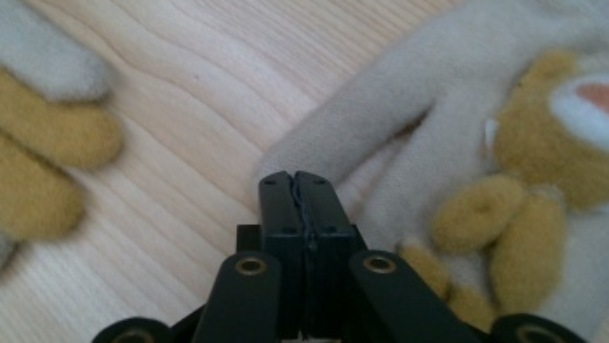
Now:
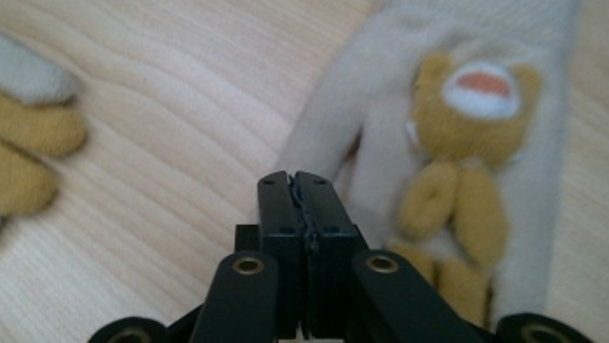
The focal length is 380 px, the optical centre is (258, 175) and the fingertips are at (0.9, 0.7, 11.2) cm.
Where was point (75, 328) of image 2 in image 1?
out of view
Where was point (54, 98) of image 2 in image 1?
[86, 95]
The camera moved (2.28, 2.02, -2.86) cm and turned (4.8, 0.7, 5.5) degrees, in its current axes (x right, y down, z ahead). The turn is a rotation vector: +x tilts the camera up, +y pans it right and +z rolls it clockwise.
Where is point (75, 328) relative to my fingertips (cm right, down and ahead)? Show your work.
Same point in image 1: out of view, so can't triangulate
Depth ≈ 12.7 cm
Right of the camera = (x − centre x) × depth / focal length = (75 − 258) × 12.7 / 380 = -6.1 cm
Down from the camera = (y − centre y) × depth / focal length = (328 − 175) × 12.7 / 380 = 5.1 cm
From the fingertips = (right, down, depth) − fingertips = (-6.1, 5.1, 12.7) − (0.9, 0.7, 11.2) = (-7.0, 4.4, 1.5) cm
Between the fingers? no
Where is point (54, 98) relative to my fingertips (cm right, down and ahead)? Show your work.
Same point in image 1: (86, 95)
Lens distortion: small
With the camera's turn undone = (86, 95) rotated by (-4.8, -0.7, -5.5) degrees = (77, 144)
Shift in y = 144 − 98 = 46 px
Pixels from centre = 144 − 175 = -31 px
Depth = (focal length × move down − pixels from centre × move ahead) / shift = (380 × 2.02 − (-31) × (-2.86)) / 46 = (767.6 − 88.66) / 46 = 678.94 / 46 = 14.8 cm
Right of the camera = (x − centre x) × depth / focal length = (54 − 258) × 14.8 / 380 = -7.9 cm
Down from the camera = (y − centre y) × depth / focal length = (98 − 175) × 14.8 / 380 = -3.0 cm
From the fingertips = (right, down, depth) − fingertips = (-7.9, -3.0, 14.8) − (0.9, 0.7, 11.2) = (-8.8, -3.7, 3.6) cm
Between the fingers? no
